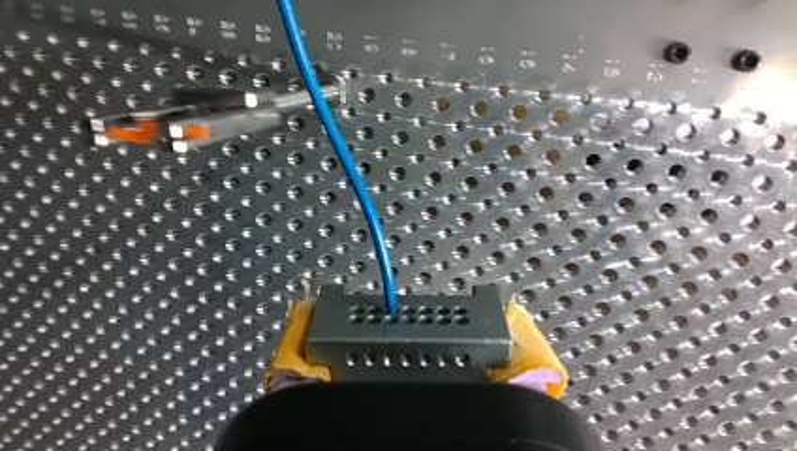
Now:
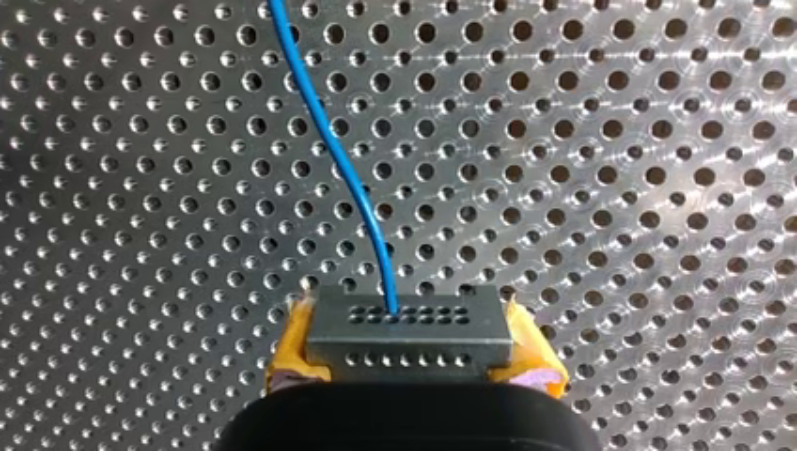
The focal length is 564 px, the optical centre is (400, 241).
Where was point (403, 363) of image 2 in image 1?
moved
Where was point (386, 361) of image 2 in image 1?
moved
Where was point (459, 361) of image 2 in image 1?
moved
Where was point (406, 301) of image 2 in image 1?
on the gripper
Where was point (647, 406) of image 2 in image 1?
out of view
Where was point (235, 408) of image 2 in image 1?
out of view
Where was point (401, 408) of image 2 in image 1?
on the gripper
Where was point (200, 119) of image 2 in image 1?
[166, 287]
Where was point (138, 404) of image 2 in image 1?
out of view
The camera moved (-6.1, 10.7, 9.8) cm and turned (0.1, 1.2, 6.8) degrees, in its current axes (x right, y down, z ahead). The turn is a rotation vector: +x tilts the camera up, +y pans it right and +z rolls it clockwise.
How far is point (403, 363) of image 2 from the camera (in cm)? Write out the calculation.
Match in image 1: it moved, so can't triangulate
Depth by eye ≈ 11.5 cm
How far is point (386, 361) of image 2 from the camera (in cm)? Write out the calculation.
Match in image 1: it moved, so can't triangulate
Depth by eye ≈ 11.6 cm
